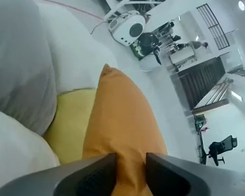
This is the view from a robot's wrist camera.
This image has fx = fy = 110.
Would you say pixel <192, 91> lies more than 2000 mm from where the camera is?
Yes
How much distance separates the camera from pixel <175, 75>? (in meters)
2.997
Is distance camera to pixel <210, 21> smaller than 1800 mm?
No
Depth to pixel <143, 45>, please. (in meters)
1.377
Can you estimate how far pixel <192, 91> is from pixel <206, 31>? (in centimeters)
468.4
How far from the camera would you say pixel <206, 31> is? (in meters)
4.647
